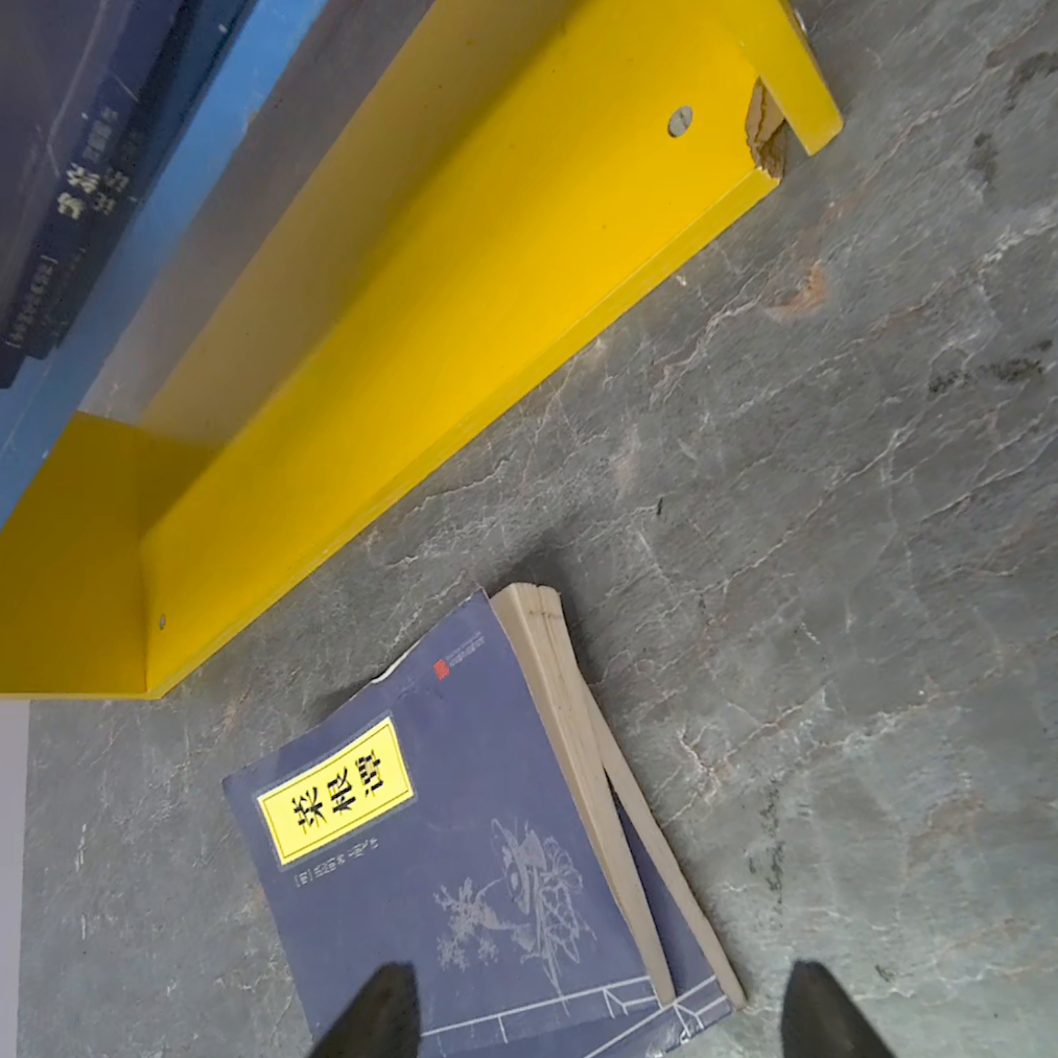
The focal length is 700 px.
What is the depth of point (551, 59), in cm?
28.1
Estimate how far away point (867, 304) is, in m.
0.20
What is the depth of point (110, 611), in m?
0.47
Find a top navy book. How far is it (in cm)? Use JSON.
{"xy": [409, 818], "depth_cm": 27.3}
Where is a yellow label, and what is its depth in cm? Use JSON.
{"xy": [353, 788], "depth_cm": 29.4}
